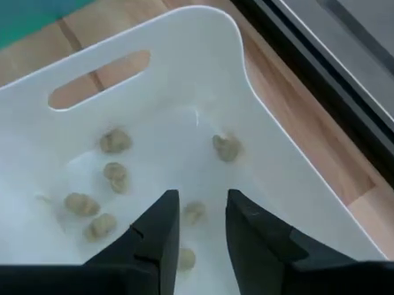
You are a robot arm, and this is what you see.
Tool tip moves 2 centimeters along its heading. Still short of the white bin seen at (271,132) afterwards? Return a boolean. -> true
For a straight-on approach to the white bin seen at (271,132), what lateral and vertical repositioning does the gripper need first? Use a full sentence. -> The end effector points straight at the white bin seen at (271,132) after shifting 3.9 centimeters to the right and 1.3 centimeters up.
